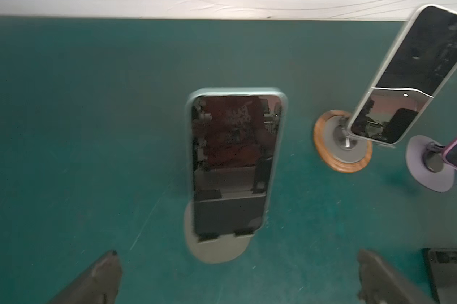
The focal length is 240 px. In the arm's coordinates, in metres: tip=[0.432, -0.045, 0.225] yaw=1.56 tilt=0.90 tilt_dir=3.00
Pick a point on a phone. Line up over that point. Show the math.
Phone: at (439, 35)
Going straight down, the gripper lands at: (208, 255)
Error right in the picture ≈ 0.207 m
Error up in the picture ≈ 0.183 m
Picture right, in the arm's axes = (cos(yaw), sin(yaw)) = (cos(1.56), sin(1.56)) = (0.011, 1.000)
Picture up, in the arm's axes = (-sin(yaw), cos(yaw)) = (-1.000, 0.011)
Move = error right × picture right + error up × picture up = 0.207 × (0.011, 1.000) + 0.183 × (-1.000, 0.011) = (-0.181, 0.209) m
Target = tip + move = (0.432, -0.045) + (-0.181, 0.209) = (0.251, 0.164) m
Distance to move = √((-0.181)² + 0.209²) = 0.276 m
Lined up before the move (within 0.02 m)? 0.276 ≥ 0.02, so no
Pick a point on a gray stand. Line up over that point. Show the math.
Gray stand: at (439, 180)
Going straight down, the gripper lands at: (208, 255)
Error right in the picture ≈ 0.352 m
Error up in the picture ≈ 0.094 m
Picture right, in the arm's axes = (cos(yaw), sin(yaw)) = (cos(1.56), sin(1.56)) = (0.011, 1.000)
Picture up, in the arm's axes = (-sin(yaw), cos(yaw)) = (-1.000, 0.011)
Move = error right × picture right + error up × picture up = 0.352 × (0.011, 1.000) + 0.094 × (-1.000, 0.011) = (-0.090, 0.353) m
Target = tip + move = (0.432, -0.045) + (-0.090, 0.353) = (0.342, 0.308) m
Distance to move = √((-0.090)² + 0.353²) = 0.364 m
Lined up before the move (within 0.02 m)? 0.364 ≥ 0.02, so no
